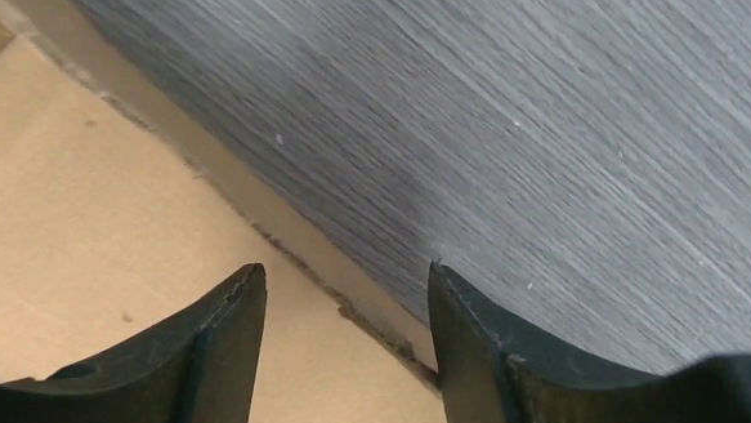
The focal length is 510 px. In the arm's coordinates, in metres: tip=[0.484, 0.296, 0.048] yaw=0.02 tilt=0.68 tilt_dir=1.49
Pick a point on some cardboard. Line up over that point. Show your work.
Cardboard: at (86, 231)
Where the gripper would land: (337, 248)
Error right in the image: about -0.085 m
Error up in the image: about 0.007 m
Image right, in the arm's axes = (cos(yaw), sin(yaw)) = (cos(0.02), sin(0.02)) = (1.000, 0.020)
Image up, in the arm's axes = (-sin(yaw), cos(yaw)) = (-0.020, 1.000)
Move = error right * image right + error up * image up = -0.085 * (1.000, 0.020) + 0.007 * (-0.020, 1.000) = (-0.085, 0.005) m
Goal = tip + move = (0.484, 0.296) + (-0.085, 0.005) = (0.399, 0.301) m
Length of the move = sqrt((-0.085)^2 + 0.005^2) = 0.085 m
Lined up before the move (within 0.02 m)? 0.085 >= 0.02, so no
